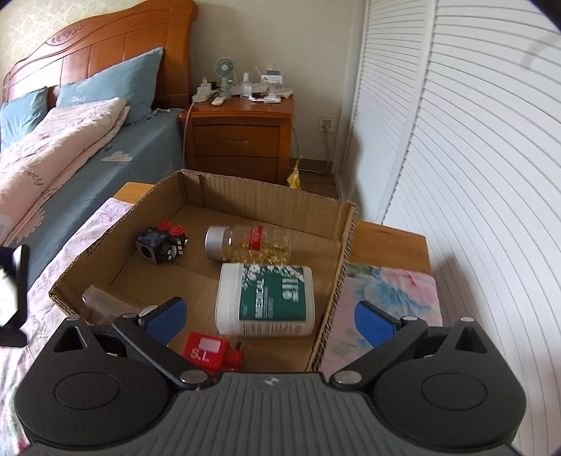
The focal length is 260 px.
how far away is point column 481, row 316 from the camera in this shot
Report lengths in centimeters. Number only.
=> 29.3
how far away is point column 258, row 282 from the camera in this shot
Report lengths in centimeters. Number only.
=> 22.6
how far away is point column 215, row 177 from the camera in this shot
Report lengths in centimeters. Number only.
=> 34.1
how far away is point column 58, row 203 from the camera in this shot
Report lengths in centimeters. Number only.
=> 56.2
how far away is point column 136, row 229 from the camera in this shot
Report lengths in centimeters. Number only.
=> 30.0
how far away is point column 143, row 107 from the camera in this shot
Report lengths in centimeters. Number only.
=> 95.1
